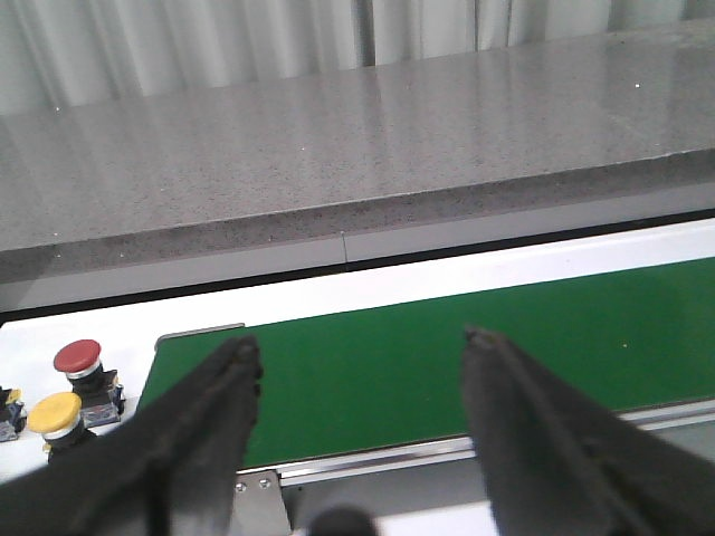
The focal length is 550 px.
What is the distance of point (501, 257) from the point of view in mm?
659

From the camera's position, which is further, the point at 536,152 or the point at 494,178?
the point at 536,152

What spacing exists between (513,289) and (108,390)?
0.367 meters

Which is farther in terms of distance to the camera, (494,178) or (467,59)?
(467,59)

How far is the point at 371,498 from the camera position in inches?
16.06

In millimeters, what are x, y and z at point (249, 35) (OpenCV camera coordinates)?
(-214, -413, 1090)

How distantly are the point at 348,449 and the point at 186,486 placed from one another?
0.299 m

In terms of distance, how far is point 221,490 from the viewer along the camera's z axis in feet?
0.329

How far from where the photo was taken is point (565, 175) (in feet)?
2.051

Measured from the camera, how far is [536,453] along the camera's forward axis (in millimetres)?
89

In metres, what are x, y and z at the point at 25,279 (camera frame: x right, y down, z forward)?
(-0.383, 0.040, 0.639)

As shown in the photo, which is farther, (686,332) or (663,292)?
(663,292)

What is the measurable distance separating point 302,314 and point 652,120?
0.511 meters

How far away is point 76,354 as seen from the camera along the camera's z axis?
0.473m

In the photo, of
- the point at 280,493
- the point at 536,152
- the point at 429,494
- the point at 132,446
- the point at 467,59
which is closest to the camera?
the point at 132,446

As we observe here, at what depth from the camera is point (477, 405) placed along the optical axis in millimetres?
120

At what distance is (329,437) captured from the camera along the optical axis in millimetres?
373

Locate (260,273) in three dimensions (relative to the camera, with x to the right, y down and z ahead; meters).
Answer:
(-0.119, 0.034, 0.669)

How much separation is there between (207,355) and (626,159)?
634mm

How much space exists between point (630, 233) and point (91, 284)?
2.110 ft

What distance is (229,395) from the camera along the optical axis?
103mm

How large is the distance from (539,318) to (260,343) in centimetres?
23.2

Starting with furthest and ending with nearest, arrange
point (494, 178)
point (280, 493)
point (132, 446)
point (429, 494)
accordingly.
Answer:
point (494, 178) → point (429, 494) → point (280, 493) → point (132, 446)
